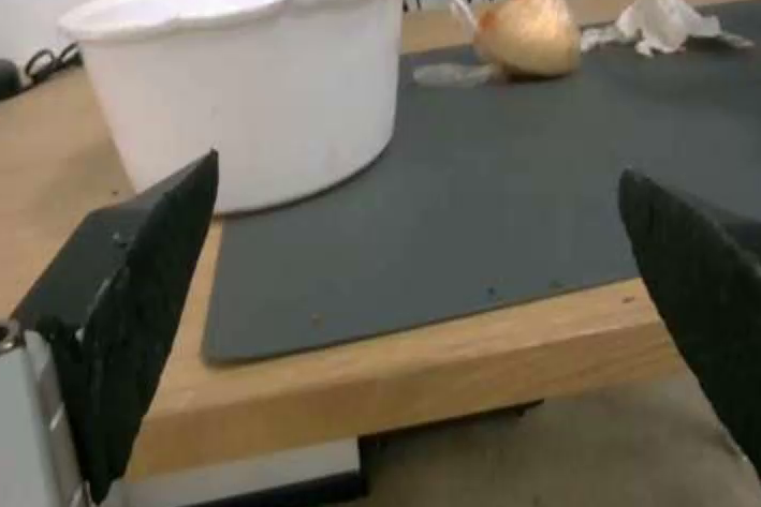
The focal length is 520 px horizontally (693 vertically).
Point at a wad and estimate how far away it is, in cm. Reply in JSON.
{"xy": [661, 16], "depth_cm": 48.7}
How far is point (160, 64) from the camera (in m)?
0.269
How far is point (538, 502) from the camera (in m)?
1.068
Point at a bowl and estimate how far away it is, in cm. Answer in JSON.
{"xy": [248, 77], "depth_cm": 27.3}
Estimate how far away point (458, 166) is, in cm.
33.6
